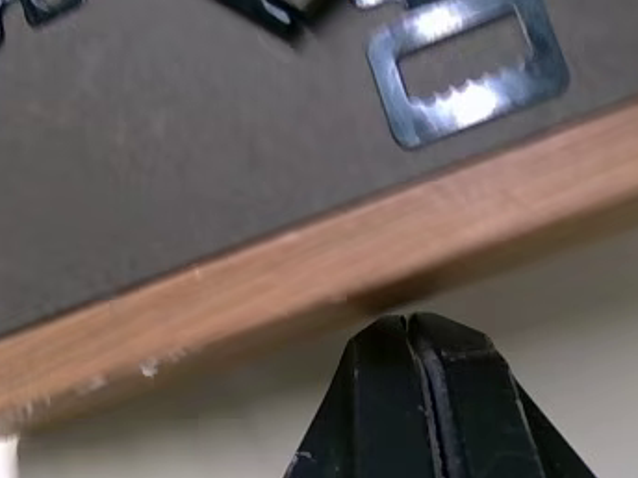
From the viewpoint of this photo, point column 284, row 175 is 9 cm away.
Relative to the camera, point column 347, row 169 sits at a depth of 9 cm.
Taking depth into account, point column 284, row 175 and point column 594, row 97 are 4 cm apart.
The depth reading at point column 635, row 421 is 9 cm.
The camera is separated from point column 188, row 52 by 10 cm.
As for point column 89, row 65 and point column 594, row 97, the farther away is point column 89, row 65.
